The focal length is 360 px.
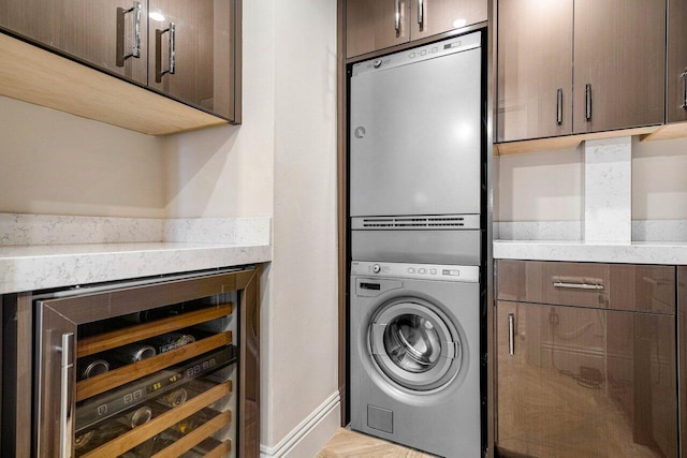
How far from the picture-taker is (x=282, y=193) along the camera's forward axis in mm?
1523

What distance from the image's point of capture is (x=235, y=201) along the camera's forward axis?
5.10ft

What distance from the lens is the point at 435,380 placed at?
1750mm

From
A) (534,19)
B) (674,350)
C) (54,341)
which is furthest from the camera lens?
(534,19)

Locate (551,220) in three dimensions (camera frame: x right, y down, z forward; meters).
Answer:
(1.20, -0.05, 2.07)

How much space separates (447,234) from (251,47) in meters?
1.21

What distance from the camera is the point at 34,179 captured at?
1346mm

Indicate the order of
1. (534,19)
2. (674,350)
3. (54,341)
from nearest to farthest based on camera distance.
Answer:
(54,341) → (674,350) → (534,19)

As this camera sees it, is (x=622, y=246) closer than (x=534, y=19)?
Yes

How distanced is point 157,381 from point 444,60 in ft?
5.81

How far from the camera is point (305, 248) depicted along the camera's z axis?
1.68 m

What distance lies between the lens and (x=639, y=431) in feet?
4.59

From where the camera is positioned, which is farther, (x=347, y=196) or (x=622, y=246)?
(x=347, y=196)

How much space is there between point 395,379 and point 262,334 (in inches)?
31.2

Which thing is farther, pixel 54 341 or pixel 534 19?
pixel 534 19

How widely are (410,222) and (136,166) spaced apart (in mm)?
1361

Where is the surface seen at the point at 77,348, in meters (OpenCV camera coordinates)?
(-0.64, 0.29, 0.87)

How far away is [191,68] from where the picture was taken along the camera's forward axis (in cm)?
136

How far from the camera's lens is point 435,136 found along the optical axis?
5.71 feet

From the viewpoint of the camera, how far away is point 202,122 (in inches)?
61.6

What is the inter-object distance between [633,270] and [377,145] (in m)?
1.24

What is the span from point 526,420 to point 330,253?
3.84 feet

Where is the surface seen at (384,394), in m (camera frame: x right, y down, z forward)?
(0.21, 0.85, 1.85)
